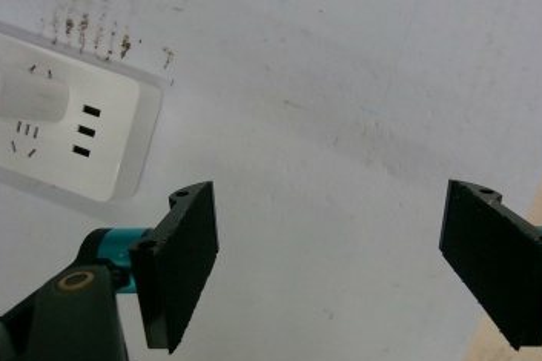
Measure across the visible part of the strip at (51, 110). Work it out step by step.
Real span ≈ 8.5 cm
Endpoints: (28, 175), (70, 58)
Span in the image = √((70 - 28)² + (175 - 58)²) = 124 px
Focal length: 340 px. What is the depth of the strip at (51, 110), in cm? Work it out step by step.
Distance from the camera = focal length × real span / span in the image = 340 × 8.5 / 124 = 23.3 cm
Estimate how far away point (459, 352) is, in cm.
24.4
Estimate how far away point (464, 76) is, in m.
0.227
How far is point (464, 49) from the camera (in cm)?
22.5
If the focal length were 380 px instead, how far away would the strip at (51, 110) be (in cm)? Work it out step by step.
Distance from the camera = focal length × real span / span in the image = 380 × 8.5 / 124 = 26.0 cm
